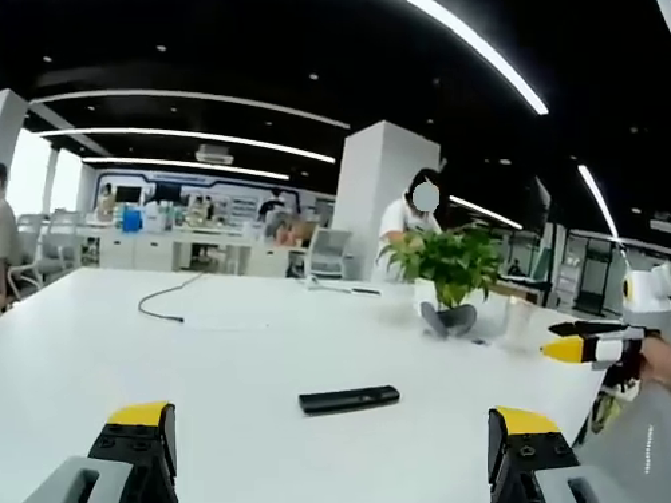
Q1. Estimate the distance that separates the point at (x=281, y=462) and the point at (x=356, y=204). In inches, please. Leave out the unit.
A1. 134.0

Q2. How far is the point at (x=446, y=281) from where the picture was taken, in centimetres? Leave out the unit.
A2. 77.0

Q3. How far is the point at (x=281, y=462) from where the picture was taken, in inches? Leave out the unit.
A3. 9.1

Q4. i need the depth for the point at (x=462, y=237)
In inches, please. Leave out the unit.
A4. 31.7

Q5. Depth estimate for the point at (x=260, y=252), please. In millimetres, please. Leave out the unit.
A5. 2717

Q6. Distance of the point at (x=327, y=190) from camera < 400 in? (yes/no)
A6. Yes.

